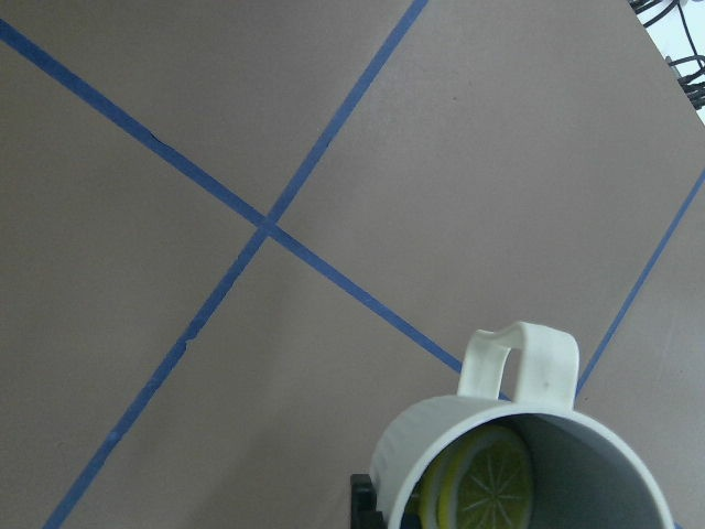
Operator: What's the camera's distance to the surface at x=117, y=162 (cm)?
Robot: About 33.4cm.
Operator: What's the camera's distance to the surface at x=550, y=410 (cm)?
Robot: About 19.2cm.
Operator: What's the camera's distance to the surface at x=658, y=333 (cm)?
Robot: About 61.2cm.
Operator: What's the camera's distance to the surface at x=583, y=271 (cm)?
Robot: About 54.1cm.
